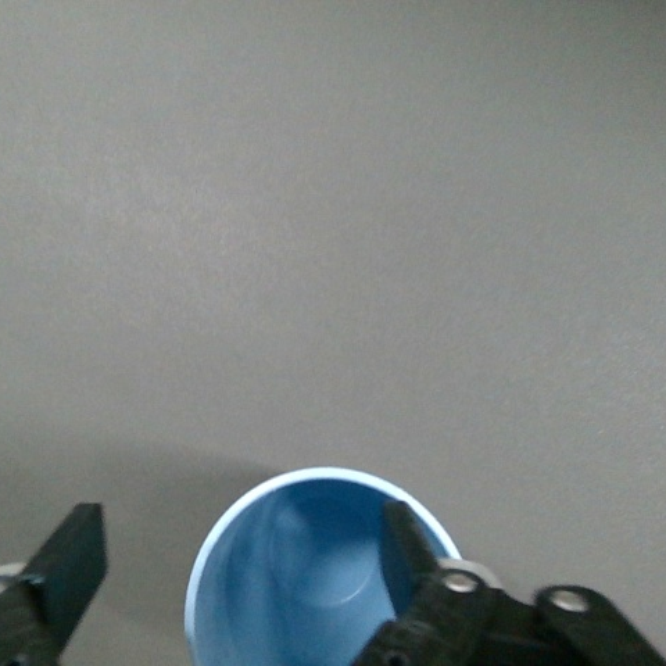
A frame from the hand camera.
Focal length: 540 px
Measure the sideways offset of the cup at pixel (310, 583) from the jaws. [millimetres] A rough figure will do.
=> right 25
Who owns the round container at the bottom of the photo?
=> Can't tell from the photo.
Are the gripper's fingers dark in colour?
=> Yes, they're black.
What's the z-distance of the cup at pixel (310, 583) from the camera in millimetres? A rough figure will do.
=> 237
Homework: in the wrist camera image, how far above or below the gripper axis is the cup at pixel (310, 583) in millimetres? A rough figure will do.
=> down 52
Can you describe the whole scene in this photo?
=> A blue cup with a pale rim sits on a plain grey surface near the bottom of the view, seen from above. Black gripper fingers reach in from the lower edge, with one of them overlapping the cup's opening. The rest of the surface is bare apart from soft shadows.
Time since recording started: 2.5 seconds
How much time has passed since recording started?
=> 2.5 seconds have passed since recording started.
